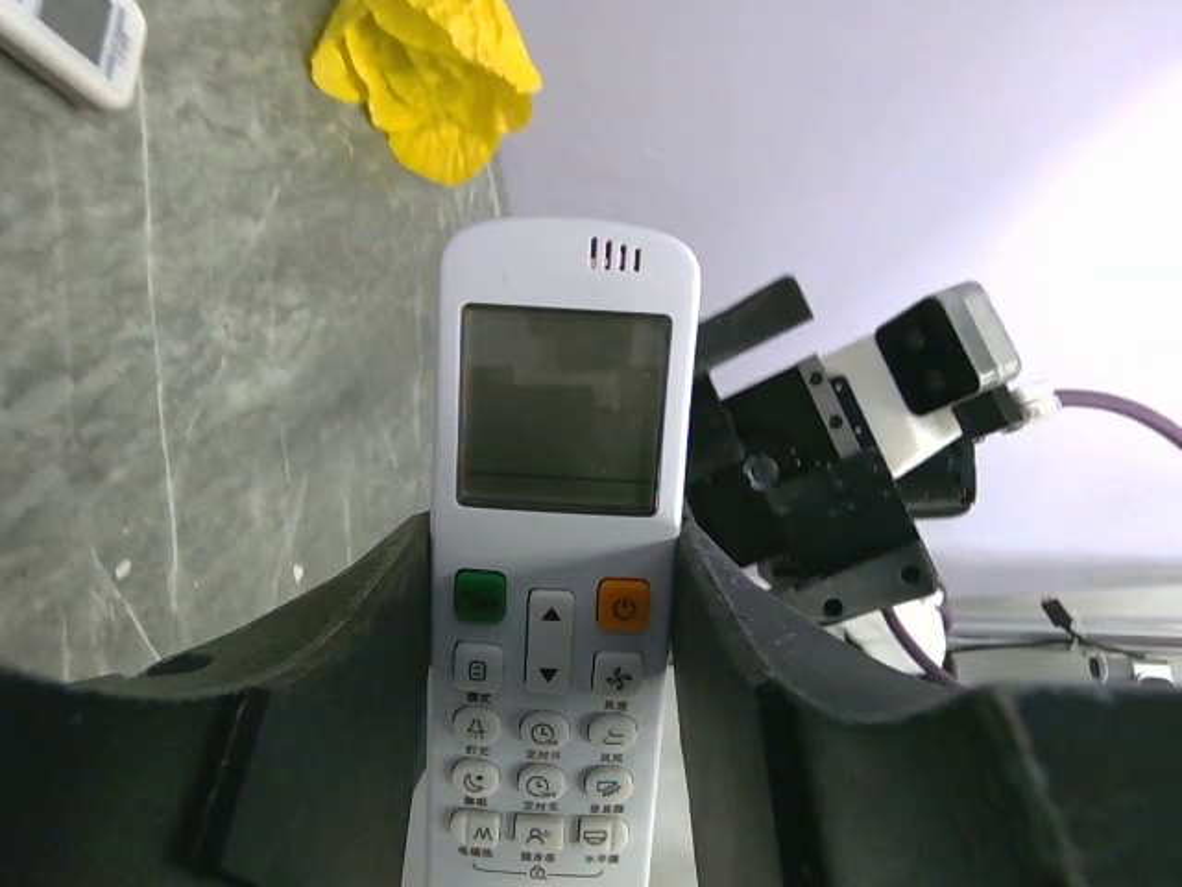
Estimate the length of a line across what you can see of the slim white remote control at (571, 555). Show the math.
Physical span ~ 4.5 cm
Opposite edges: (433, 550), (673, 560)
Apparent span = sqrt((673 - 433)**2 + (560 - 550)**2) = 240 px
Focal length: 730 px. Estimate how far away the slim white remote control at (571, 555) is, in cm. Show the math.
Distance = focal length * physical span / apparent span = 730 * 4.5 / 240 = 13.7 cm
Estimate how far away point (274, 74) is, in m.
0.39
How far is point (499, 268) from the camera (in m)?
0.13
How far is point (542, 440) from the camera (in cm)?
13.1
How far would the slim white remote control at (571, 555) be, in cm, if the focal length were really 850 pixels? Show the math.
Distance = focal length * physical span / apparent span = 850 * 4.5 / 240 = 15.9 cm
